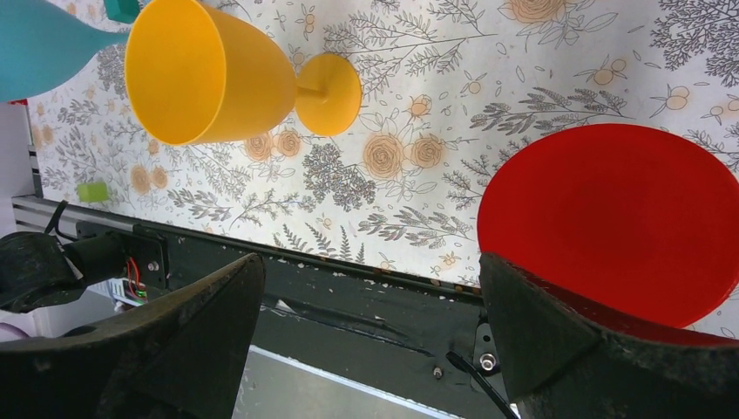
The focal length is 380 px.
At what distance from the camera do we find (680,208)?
126mm

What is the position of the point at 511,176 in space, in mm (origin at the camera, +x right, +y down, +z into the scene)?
(55, -15, 151)

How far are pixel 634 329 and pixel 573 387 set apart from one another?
18mm

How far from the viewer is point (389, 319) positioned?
0.38m

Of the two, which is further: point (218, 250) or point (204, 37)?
point (218, 250)

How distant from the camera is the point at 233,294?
0.382ft

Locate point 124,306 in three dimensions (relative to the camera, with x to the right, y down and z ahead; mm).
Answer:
(-386, 144, 579)

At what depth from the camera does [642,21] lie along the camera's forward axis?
0.25 meters

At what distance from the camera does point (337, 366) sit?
16.21 inches

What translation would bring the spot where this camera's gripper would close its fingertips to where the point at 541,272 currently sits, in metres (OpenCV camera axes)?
(0.070, 0.006, 0.004)

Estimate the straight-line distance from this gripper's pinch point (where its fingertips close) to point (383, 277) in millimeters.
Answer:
230

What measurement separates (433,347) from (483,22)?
0.935 ft

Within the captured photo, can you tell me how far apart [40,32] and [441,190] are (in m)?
0.31

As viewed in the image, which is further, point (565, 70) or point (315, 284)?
point (315, 284)

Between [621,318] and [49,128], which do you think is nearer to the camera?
[621,318]

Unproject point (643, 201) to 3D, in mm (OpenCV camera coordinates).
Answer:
(96, -4, 132)

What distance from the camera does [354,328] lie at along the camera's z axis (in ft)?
1.30

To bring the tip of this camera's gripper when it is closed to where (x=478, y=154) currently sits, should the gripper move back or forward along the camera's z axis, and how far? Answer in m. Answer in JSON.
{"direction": "forward", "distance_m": 0.160}

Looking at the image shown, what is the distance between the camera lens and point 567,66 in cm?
27.0

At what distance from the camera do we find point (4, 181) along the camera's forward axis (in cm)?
65.4

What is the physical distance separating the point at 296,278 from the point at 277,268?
0.090ft

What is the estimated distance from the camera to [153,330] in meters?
0.08

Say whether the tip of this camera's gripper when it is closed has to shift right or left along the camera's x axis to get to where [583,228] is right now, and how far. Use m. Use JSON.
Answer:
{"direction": "right", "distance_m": 0.082}

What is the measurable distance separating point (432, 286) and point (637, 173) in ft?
0.80

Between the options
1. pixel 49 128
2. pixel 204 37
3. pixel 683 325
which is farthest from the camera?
pixel 49 128

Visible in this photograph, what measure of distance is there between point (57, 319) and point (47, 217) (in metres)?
0.19

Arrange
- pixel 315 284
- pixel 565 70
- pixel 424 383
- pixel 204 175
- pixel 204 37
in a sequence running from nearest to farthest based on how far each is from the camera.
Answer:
pixel 204 37 → pixel 565 70 → pixel 424 383 → pixel 315 284 → pixel 204 175
